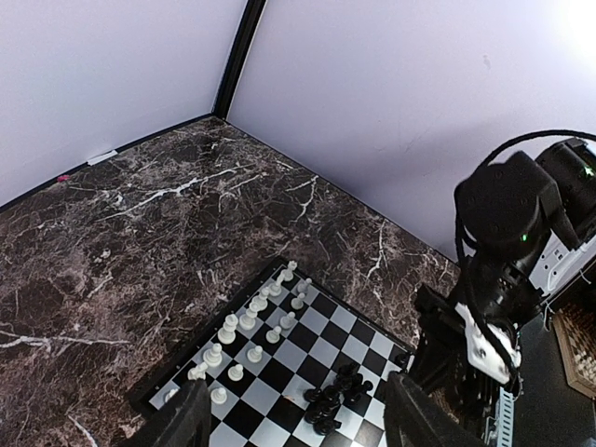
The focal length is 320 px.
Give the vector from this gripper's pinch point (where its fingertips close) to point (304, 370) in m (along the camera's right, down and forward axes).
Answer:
(0.014, 0.109, 0.242)

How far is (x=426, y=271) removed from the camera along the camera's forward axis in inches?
22.92

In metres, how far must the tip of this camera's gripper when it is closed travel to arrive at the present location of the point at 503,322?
0.208

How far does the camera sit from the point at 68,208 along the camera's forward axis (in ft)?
1.263

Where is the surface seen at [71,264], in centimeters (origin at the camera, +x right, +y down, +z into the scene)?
(-27.0, 4.9, 32.9)

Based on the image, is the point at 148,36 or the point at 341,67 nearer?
the point at 148,36

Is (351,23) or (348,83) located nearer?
(351,23)

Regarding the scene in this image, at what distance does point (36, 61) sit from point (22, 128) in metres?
0.098

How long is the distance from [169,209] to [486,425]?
1.936 feet

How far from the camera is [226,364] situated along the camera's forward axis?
0.308m

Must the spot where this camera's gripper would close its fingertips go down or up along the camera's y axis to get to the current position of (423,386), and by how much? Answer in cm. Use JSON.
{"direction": "down", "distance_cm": 8.9}

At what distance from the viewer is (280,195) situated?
0.588 metres

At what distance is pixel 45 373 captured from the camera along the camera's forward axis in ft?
0.758

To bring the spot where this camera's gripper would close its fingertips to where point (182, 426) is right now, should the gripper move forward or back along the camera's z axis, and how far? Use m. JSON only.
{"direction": "back", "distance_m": 0.027}

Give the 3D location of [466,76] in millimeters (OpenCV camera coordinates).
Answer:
(349, -293, 521)

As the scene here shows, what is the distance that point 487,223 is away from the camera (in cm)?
18.1

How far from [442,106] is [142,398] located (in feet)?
2.252

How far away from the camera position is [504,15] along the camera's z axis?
0.424m

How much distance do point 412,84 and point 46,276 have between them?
2.302ft

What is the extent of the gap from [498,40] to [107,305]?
770 millimetres

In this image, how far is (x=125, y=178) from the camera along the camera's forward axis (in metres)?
0.472

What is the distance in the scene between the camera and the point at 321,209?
0.603 m

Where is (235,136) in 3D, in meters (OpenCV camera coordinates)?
(-0.123, -0.199, 0.694)

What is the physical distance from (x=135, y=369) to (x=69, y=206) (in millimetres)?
262

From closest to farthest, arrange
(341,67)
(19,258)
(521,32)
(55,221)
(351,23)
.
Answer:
(19,258) → (55,221) → (521,32) → (351,23) → (341,67)

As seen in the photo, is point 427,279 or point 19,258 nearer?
point 19,258

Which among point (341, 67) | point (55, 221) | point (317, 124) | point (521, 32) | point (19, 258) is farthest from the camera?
point (317, 124)
